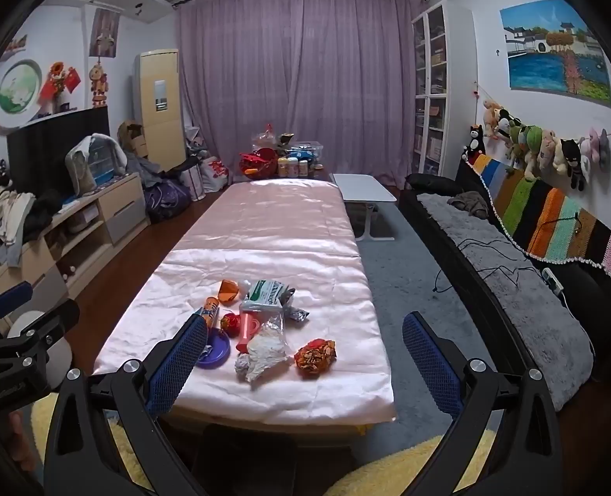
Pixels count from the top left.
Give the pixel coordinates of any table.
(264, 402)
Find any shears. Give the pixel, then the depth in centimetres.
Shears not found
